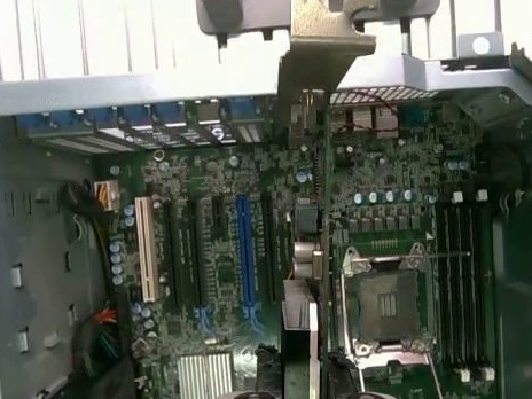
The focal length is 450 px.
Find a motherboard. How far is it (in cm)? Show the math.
Position in the image: (209, 219)
Edge pixels: (113, 273), (491, 257)
Size in pixels = sqrt((491 - 113)**2 + (273 - 257)**2) = 378 px
Physical size ~ 31.6 cm
Distance = focal length * physical size / size in pixels = 450 * 31.6 / 378 = 37.6 cm
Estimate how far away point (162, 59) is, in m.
0.39
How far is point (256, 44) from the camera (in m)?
0.39
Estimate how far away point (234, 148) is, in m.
0.38
